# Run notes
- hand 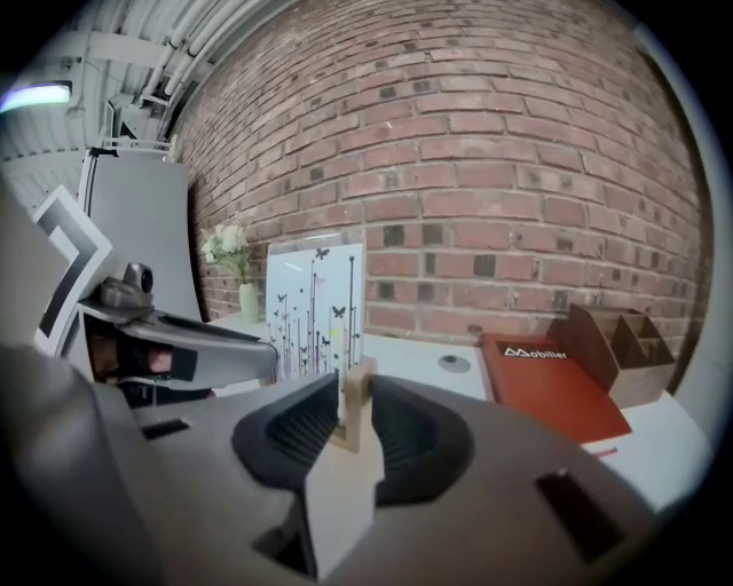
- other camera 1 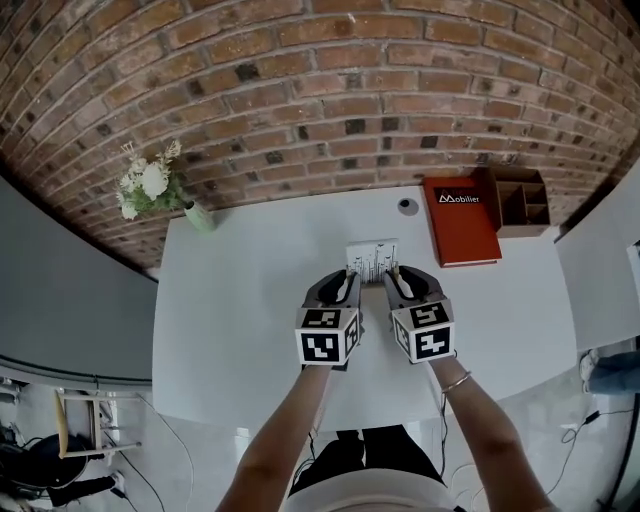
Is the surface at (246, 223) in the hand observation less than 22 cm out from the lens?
No.

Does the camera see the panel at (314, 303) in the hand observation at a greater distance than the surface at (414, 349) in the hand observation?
No.

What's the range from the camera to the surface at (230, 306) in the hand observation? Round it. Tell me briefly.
Roughly 66 cm.

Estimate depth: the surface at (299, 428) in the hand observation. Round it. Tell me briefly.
Close to 7 cm.

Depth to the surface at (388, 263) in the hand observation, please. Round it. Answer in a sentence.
I'd say 36 cm.

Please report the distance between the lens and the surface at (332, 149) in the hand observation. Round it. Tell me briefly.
Approximately 34 cm.

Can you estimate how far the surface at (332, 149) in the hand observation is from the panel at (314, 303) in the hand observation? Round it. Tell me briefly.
Around 42 cm.

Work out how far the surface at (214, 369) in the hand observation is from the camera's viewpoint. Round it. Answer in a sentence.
I'd estimate 9 cm.

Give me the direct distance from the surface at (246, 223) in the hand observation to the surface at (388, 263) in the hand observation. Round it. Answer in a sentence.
The distance is about 50 cm.

